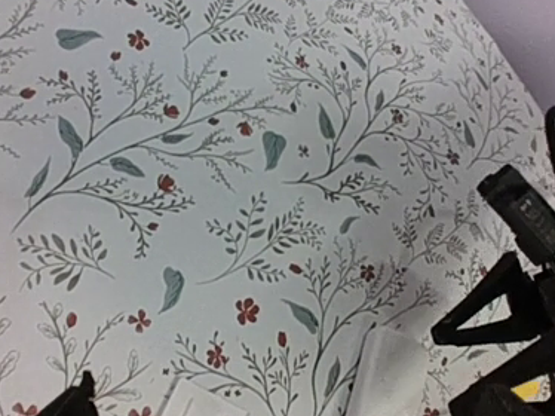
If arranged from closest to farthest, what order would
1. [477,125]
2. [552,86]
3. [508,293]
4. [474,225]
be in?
[508,293]
[474,225]
[477,125]
[552,86]

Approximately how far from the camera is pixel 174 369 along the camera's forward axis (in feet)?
0.894

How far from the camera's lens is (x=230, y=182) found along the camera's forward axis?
13.24 inches

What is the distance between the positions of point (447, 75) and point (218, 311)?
382 millimetres

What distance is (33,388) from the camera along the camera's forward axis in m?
0.229

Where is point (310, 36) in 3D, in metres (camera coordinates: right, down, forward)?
(0.030, -0.152, 0.431)

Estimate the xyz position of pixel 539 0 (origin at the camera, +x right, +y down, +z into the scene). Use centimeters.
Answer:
(37.7, -29.0, 61.6)

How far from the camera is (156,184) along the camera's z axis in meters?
0.307

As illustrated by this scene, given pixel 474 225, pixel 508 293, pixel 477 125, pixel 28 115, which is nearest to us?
pixel 28 115

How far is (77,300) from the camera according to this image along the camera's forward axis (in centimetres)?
25.8

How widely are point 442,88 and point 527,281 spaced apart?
0.889 ft

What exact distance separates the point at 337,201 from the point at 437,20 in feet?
1.081

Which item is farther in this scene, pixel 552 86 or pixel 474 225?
pixel 552 86

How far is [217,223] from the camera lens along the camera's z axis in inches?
12.58

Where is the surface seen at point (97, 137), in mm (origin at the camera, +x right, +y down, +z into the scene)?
(-111, -42, 296)

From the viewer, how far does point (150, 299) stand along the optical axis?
28.0 centimetres

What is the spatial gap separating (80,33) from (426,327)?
0.335 m

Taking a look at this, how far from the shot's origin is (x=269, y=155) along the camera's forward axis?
0.360 meters

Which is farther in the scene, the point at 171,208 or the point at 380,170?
the point at 380,170

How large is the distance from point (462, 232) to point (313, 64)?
20.2 centimetres

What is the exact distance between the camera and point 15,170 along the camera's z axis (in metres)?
0.263

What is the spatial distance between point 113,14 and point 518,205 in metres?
0.294

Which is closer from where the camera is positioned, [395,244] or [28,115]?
[28,115]
